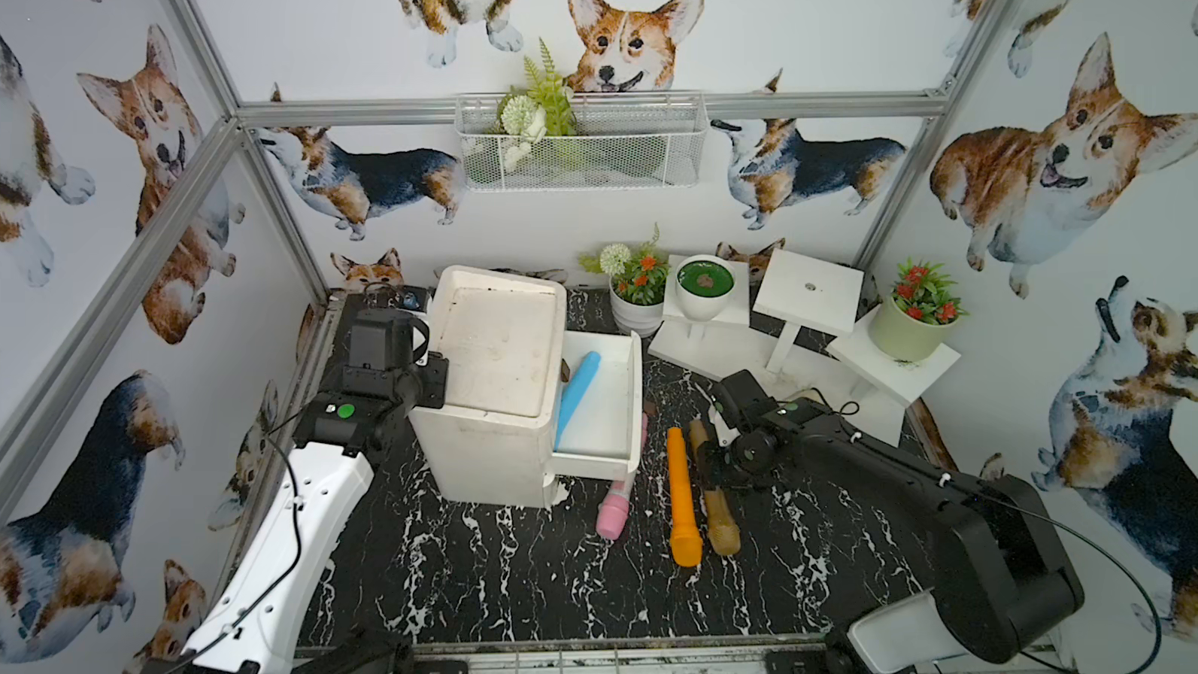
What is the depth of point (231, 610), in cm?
41.1
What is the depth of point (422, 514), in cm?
91.3
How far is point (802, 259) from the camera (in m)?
0.97
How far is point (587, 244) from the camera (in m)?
1.15
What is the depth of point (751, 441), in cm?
67.8
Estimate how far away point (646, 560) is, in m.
0.87
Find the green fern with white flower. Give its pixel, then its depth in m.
(524, 122), 0.835 m
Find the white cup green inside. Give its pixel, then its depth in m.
(704, 284), 0.925 m
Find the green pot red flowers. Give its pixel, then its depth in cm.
(908, 326), 84.5 cm
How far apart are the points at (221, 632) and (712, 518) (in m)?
0.68
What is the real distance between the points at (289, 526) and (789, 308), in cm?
75.0
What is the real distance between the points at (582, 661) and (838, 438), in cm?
47.9
